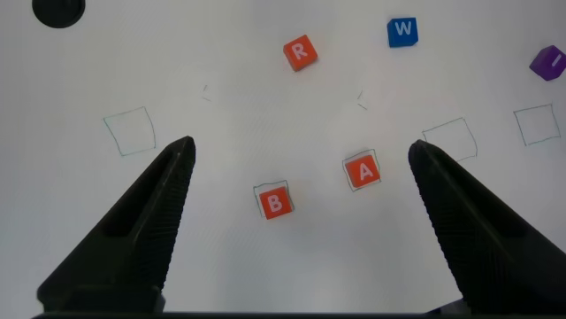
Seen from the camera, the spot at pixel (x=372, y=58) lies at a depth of 348 millimetres.
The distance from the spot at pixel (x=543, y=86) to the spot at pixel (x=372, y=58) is 224 millimetres.
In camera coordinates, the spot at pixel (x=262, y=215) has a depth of 332 millimetres.
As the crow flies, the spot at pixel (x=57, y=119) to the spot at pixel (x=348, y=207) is 353 millimetres.
